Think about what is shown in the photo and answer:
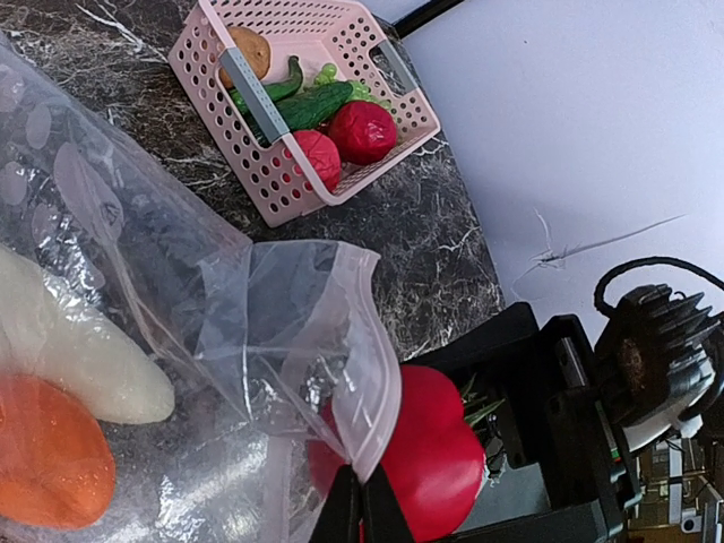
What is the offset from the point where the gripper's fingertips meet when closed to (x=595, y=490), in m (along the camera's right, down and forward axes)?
(0.095, 0.033, 0.025)

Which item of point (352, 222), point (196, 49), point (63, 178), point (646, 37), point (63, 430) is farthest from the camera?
point (646, 37)

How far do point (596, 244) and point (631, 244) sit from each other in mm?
72

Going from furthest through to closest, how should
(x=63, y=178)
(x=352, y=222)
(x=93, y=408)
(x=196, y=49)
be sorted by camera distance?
(x=352, y=222) → (x=196, y=49) → (x=63, y=178) → (x=93, y=408)

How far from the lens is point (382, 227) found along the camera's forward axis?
0.466 m

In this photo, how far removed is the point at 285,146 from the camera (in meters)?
0.274

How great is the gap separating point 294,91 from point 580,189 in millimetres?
567

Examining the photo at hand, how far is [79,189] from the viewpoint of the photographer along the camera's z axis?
21.9cm

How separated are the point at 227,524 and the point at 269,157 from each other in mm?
274

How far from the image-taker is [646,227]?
57.4 centimetres

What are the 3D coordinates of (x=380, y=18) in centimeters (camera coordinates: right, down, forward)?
(6.2, -55.2, 71.8)

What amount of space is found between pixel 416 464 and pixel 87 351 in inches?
6.61

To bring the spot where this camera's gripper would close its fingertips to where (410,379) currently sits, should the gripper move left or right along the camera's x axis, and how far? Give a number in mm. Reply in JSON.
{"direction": "right", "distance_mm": 19}

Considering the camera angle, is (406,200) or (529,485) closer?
(406,200)

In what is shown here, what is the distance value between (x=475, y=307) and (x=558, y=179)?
0.317 meters

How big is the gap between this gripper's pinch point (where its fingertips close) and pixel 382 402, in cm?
2.2

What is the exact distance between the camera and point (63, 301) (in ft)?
0.573

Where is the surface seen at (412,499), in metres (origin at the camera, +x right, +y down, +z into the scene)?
(0.020, 0.075, 0.113)

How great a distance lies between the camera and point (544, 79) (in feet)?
2.083

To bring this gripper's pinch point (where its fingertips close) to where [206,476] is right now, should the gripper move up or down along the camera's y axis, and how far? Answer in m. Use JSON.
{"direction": "down", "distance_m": 0.083}

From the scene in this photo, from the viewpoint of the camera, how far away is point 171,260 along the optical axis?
262 mm

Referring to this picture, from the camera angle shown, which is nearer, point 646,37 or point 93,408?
point 93,408

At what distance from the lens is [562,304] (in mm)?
712

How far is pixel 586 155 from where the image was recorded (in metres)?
0.621

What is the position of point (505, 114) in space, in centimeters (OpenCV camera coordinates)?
(31.0, -32.0, 70.2)

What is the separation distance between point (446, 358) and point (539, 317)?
68.2 cm

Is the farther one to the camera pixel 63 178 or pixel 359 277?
pixel 63 178
